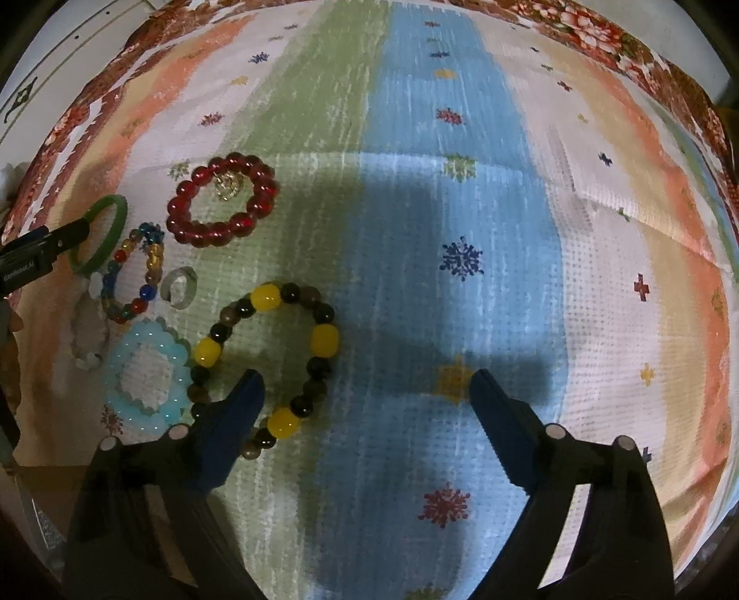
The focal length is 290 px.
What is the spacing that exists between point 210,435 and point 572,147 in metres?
0.277

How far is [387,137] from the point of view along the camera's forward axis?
0.518 feet

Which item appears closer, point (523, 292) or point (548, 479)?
point (548, 479)

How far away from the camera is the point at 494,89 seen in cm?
17.7

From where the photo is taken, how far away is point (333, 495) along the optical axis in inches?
4.02

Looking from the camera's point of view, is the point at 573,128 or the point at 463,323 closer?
the point at 463,323

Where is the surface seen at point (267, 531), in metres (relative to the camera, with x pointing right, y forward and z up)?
(-0.049, 0.096, -0.112)

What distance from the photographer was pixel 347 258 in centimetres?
13.5

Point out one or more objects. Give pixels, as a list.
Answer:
- yellow-and-dark bead bracelet [268, 365]

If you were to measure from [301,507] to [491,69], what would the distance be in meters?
0.362

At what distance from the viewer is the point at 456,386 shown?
0.383ft

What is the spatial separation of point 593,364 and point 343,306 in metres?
0.137

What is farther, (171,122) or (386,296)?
(171,122)

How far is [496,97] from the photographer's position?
0.174 m

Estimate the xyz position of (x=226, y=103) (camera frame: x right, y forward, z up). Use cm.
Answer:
(-12.4, 18.0, 17.0)

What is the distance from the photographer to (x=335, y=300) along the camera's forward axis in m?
0.129

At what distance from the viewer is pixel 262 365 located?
12.1 cm

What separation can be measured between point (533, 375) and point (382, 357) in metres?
0.074
